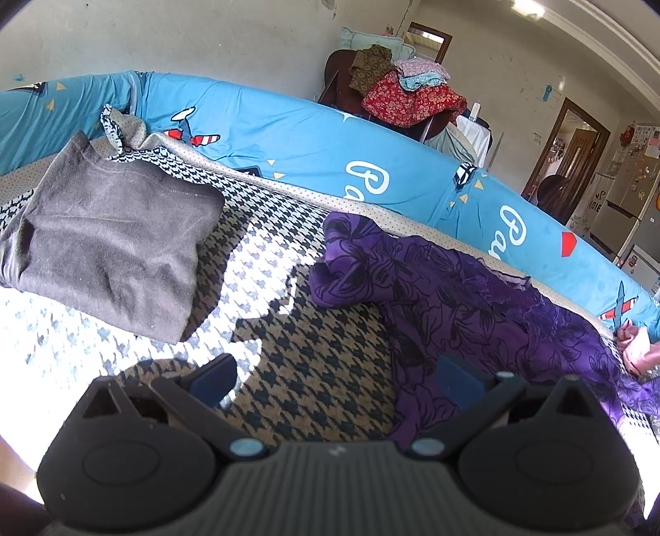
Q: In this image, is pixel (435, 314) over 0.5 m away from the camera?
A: No.
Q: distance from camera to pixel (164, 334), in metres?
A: 0.213 m.
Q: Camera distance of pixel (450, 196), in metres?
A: 0.545 m.
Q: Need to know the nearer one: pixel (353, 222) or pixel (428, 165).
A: Pixel (353, 222).
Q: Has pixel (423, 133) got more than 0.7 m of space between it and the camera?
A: Yes.
